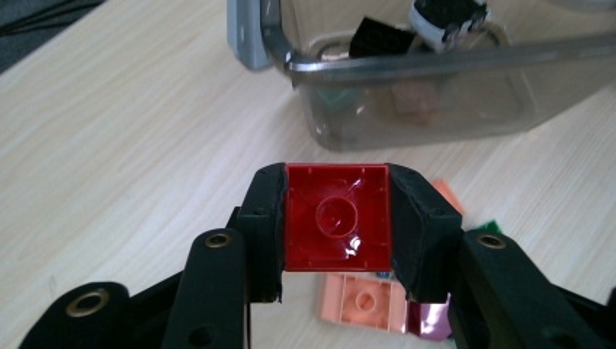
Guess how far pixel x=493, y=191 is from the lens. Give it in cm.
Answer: roughly 24.9 cm
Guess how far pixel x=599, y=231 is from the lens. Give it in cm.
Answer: roughly 23.4 cm
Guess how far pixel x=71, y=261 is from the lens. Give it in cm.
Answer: roughly 24.8 cm
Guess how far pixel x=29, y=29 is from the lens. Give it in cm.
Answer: roughly 117.6 cm
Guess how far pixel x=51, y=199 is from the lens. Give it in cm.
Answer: roughly 26.6 cm
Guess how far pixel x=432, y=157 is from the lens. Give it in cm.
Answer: roughly 26.1 cm
